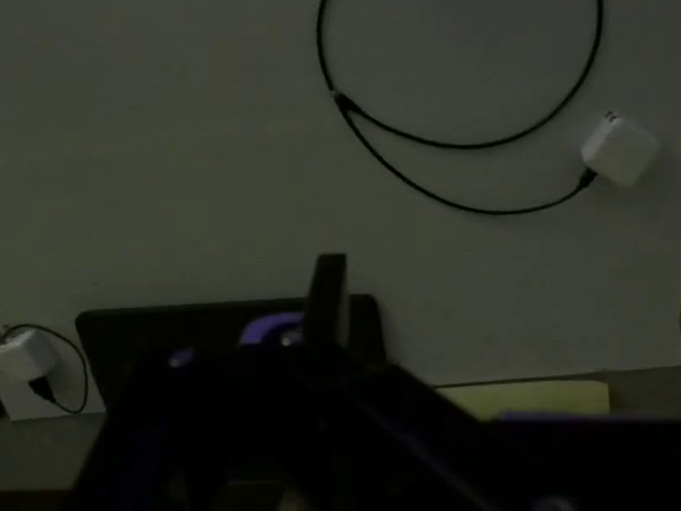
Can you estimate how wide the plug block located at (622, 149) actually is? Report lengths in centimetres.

5.2 cm

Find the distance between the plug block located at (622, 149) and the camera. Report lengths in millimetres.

478 mm

